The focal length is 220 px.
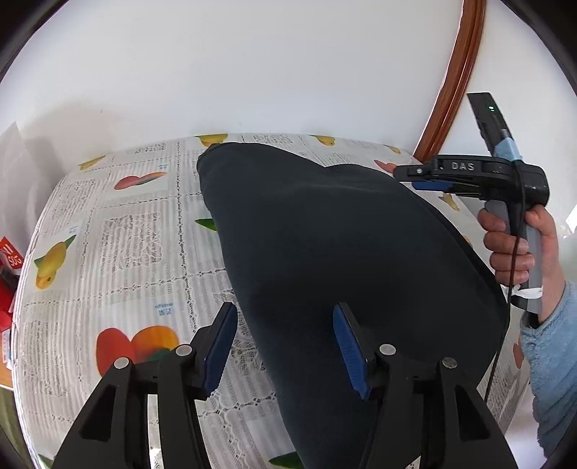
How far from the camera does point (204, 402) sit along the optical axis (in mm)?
132

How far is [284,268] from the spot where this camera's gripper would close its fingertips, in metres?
0.03

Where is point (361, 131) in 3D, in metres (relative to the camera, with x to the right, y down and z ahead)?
(0.201, -0.309, 0.493)

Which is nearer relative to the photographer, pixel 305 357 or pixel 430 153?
pixel 305 357

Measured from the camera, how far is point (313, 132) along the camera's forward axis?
1.503 ft

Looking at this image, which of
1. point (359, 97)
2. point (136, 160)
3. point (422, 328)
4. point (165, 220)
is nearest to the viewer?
point (422, 328)

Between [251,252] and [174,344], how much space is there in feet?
0.34

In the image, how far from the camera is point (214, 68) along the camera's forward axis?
0.915 ft

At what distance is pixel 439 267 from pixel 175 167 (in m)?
0.38

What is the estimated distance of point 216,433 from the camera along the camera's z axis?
118 millimetres

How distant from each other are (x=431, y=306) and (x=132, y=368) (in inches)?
7.33

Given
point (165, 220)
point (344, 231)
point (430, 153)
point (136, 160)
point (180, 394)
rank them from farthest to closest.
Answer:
point (430, 153) > point (136, 160) > point (165, 220) > point (344, 231) > point (180, 394)

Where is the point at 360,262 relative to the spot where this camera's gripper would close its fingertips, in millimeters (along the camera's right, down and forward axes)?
(54, -25, 22)

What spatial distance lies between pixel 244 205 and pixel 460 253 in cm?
21.8

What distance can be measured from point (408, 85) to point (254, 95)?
419mm

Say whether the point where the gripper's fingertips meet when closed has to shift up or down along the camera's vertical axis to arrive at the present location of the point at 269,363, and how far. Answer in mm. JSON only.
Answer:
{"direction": "down", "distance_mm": 33}

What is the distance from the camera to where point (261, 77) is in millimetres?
323

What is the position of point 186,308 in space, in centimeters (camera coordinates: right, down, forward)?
(-8.8, 5.3, 18.0)

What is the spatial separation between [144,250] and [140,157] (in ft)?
0.75

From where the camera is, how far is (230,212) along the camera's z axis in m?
0.18

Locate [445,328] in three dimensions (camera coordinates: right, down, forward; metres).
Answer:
(0.122, 0.060, 0.128)

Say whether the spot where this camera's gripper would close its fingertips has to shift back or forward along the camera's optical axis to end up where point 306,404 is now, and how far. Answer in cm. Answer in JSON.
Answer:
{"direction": "back", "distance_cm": 3.1}

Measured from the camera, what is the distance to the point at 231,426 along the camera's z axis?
4.87 inches

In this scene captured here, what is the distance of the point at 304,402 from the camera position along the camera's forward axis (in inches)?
3.95

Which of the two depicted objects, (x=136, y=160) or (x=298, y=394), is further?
(x=136, y=160)

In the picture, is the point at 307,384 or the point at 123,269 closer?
the point at 307,384

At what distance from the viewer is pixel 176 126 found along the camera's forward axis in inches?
13.33
